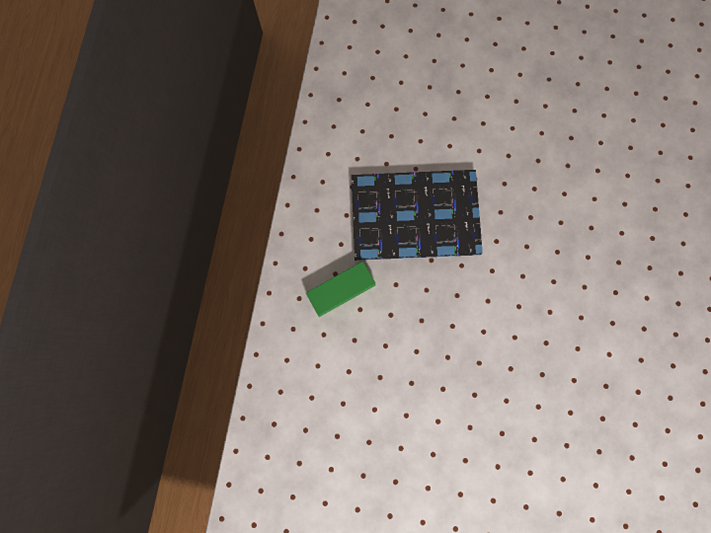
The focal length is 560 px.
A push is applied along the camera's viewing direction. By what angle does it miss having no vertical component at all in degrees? ~80 degrees
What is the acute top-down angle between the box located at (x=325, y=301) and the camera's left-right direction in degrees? ~29 degrees
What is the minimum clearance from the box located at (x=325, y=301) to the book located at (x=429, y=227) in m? ~0.007 m
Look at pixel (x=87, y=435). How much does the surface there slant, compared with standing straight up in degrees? ~0 degrees
